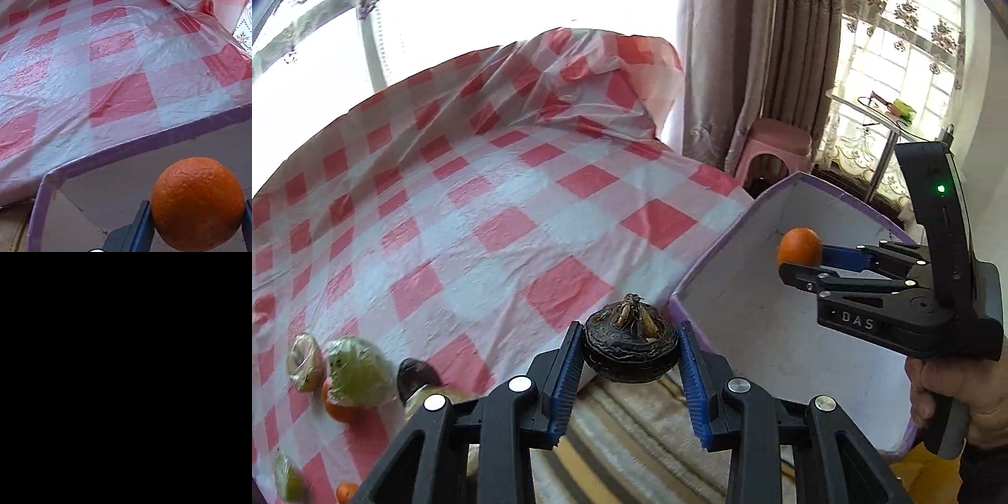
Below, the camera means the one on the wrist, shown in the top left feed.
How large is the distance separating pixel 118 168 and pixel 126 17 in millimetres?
256

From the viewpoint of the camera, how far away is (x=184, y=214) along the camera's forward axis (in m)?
0.097

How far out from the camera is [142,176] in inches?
8.07

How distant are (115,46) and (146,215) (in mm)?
237

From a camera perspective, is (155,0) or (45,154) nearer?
(45,154)

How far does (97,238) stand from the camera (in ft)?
0.799

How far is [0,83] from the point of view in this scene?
0.334m

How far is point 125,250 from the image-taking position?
3.29 inches

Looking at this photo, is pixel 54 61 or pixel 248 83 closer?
pixel 248 83

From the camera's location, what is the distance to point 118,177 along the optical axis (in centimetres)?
20.0

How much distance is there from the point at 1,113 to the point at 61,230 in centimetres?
16.3

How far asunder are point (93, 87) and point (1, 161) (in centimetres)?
11.5

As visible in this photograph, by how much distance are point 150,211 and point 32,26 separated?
0.491 m

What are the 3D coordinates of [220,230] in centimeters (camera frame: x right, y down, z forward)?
(3.8, 4.4, 9.6)

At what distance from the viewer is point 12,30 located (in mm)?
522

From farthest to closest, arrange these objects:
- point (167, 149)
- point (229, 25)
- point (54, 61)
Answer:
point (229, 25)
point (54, 61)
point (167, 149)

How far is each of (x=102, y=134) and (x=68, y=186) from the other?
0.048 meters

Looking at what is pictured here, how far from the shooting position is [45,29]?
17.09 inches

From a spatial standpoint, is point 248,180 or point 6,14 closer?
point 248,180

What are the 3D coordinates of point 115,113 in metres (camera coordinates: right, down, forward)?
(-0.009, -0.010, 0.216)

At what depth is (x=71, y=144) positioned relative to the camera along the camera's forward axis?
8.12 inches

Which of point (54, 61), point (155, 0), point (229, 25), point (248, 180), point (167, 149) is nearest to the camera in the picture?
point (167, 149)

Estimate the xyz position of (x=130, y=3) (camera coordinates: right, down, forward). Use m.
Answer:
(-0.003, -0.206, 0.405)
